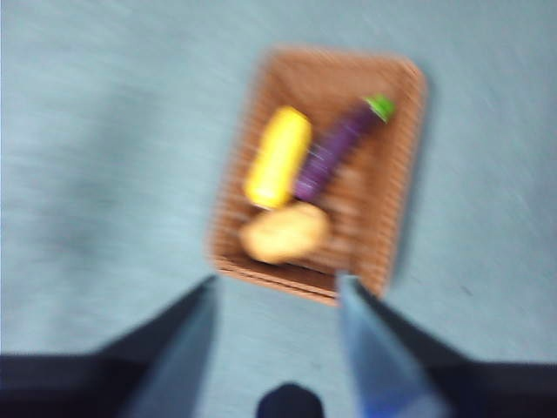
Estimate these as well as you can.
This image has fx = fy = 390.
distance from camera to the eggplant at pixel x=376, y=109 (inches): 19
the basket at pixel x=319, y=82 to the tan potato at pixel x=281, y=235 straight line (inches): 9
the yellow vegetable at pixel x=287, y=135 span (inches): 5
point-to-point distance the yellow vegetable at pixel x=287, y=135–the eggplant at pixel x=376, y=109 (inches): 4
